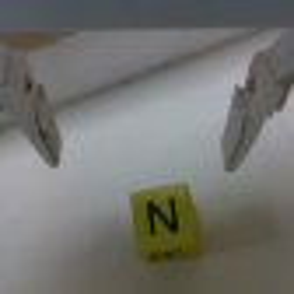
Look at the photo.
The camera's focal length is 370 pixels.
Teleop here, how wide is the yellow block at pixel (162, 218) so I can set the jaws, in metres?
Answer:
0.034
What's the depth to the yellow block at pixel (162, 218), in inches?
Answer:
7.9
